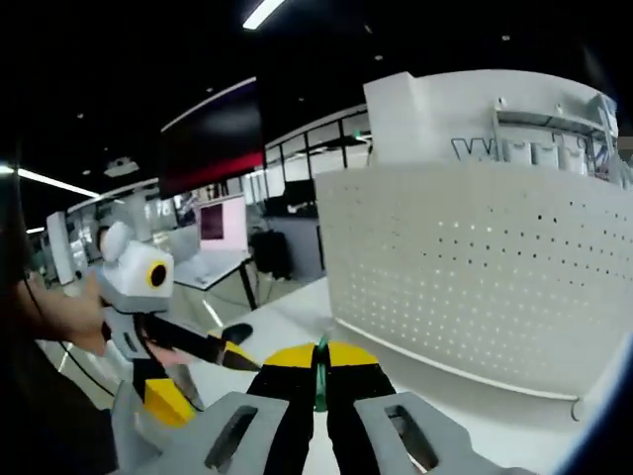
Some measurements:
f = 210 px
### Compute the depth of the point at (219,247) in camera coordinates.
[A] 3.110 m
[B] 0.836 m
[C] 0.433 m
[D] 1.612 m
[B] 0.836 m

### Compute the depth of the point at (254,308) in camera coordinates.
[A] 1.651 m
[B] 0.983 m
[B] 0.983 m

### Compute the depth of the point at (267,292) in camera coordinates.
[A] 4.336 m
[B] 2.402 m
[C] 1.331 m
[B] 2.402 m

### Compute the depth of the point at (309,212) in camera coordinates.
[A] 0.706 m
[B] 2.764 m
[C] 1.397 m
[B] 2.764 m

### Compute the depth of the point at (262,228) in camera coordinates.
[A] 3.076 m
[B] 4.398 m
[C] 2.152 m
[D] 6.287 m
[A] 3.076 m

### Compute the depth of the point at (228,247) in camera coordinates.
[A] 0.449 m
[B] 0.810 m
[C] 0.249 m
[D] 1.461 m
[B] 0.810 m

